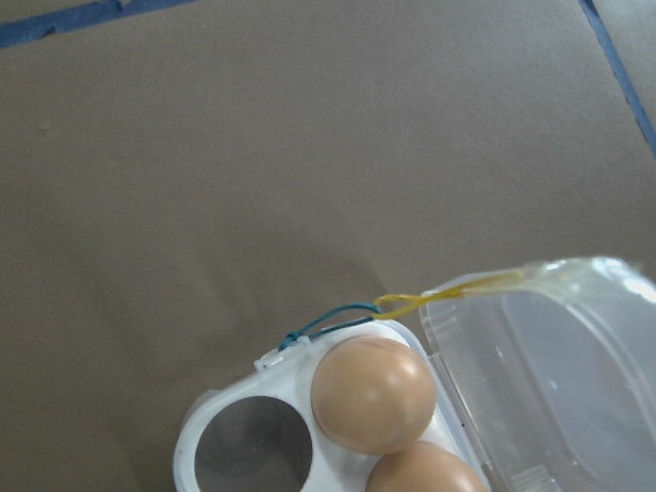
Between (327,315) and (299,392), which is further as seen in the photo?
(327,315)

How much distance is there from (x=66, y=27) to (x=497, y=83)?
20.8 cm

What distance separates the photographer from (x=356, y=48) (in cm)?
24.4

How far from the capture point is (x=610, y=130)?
0.285 metres

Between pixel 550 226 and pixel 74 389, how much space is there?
0.235 metres

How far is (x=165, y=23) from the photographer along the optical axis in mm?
218

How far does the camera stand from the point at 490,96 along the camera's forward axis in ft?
0.865

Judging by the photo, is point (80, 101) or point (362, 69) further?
point (362, 69)

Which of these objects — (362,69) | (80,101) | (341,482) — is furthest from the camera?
(362,69)

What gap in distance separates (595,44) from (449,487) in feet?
0.869

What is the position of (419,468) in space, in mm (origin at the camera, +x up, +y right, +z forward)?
(-78, 32, 173)

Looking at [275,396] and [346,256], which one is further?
[346,256]

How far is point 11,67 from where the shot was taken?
7.74 inches

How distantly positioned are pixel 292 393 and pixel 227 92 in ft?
0.435

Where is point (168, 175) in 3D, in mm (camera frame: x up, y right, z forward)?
(30, -66, 208)

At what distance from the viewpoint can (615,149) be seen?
284 mm

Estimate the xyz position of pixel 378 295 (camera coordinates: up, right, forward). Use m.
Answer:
(-0.023, 0.023, 0.226)

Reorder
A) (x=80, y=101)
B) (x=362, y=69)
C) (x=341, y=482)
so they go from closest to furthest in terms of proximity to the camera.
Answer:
1. (x=341, y=482)
2. (x=80, y=101)
3. (x=362, y=69)

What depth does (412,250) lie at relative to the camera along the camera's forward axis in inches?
9.27

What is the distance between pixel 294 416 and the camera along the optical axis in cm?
19.2

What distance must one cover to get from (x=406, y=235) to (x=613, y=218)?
0.129 m

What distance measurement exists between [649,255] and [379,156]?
169 mm

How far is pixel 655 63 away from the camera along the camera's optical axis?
30.7 centimetres
